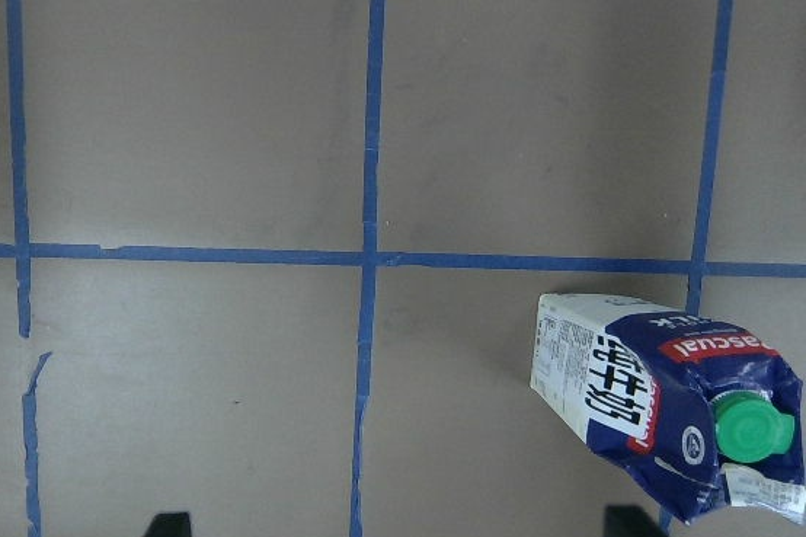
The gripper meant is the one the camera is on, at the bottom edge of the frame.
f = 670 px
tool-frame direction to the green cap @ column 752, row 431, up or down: down
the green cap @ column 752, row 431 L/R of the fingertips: right
